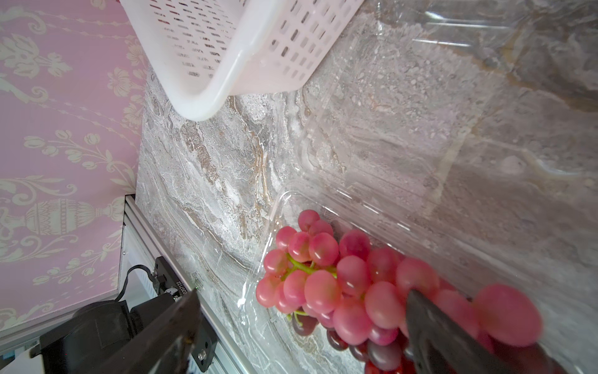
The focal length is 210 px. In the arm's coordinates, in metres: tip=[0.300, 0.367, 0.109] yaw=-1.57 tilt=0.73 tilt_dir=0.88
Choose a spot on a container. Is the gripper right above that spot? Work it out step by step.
Container: pixel (206, 51)
Going straight down, the gripper lands at: (316, 289)
Error right in the picture ≈ -0.109 m
Error up in the picture ≈ 0.149 m
Picture right, in the arm's axes = (cos(yaw), sin(yaw)) = (cos(-1.57), sin(-1.57)) = (0.001, -1.000)
Picture up, in the arm's axes = (-sin(yaw), cos(yaw)) = (1.000, 0.001)
Move = error right * picture right + error up * picture up = -0.109 * (0.001, -1.000) + 0.149 * (1.000, 0.001) = (0.149, 0.109) m
Goal = tip + move = (0.300, 0.367) + (0.149, 0.109) = (0.449, 0.476) m
Distance to move = sqrt(0.149^2 + 0.109^2) = 0.185 m
Lined up (within 0.02 m)? 0.185 >= 0.02, so no
